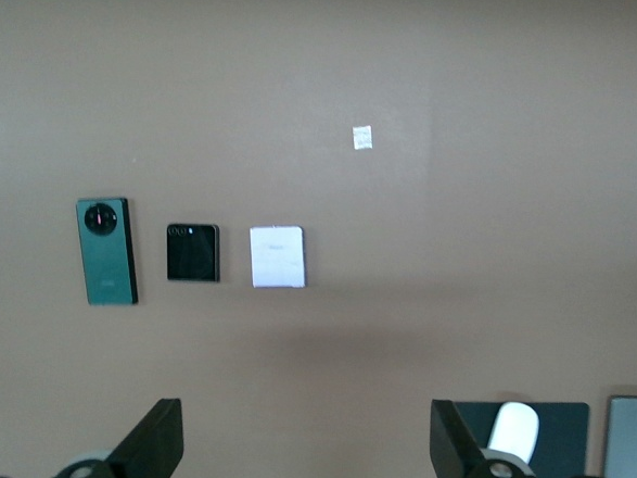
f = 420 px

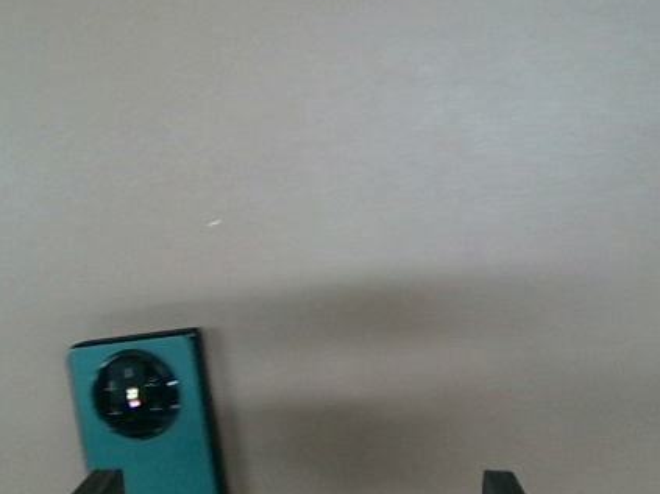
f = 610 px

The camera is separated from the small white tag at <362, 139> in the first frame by 582 mm.
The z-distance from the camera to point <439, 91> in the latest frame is 293 mm.
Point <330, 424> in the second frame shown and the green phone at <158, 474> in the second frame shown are 92 mm apart.
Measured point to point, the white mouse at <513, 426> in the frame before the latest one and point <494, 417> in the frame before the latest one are 28 mm apart.
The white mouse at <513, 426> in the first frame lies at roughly 590 mm from the camera.
